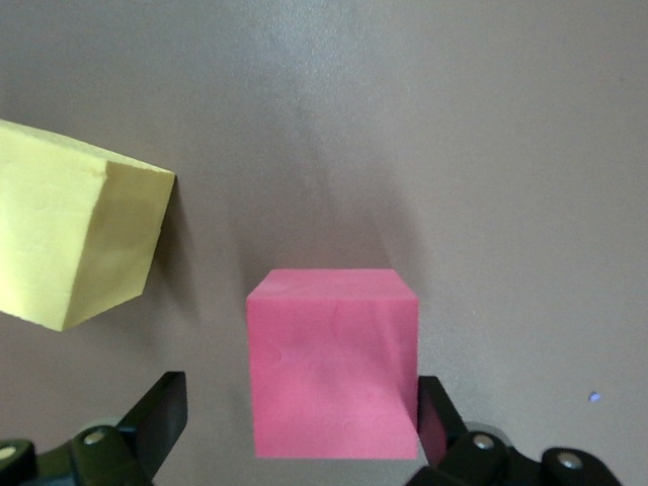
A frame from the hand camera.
Does the camera see the spot at pixel <459, 435> at a greater distance than the spot at pixel <24, 217>?
[a] Yes
[b] No
b

How much distance separates the camera from the red block near <334, 362>?
[a] 22 cm
[b] 13 cm
b

Depth to the yellow block near <76, 238>, please.
[a] 14 cm
[b] 6 cm
a

How far is the spot at pixel <85, 325> from me, looking through this camera?
[a] 5 cm
[b] 20 cm
[c] 10 cm
[d] 41 cm
b

What depth does the camera see the spot at pixel <453, 223> at?
[a] 6 cm
[b] 19 cm
[c] 13 cm
[d] 9 cm
b

Distance of the spot at pixel <630, 302> from the lens?
[a] 9 cm
[b] 19 cm
b

How far from the camera would you say the spot at pixel <562, 420> is?
[a] 29 cm
[b] 20 cm
[c] 42 cm
b

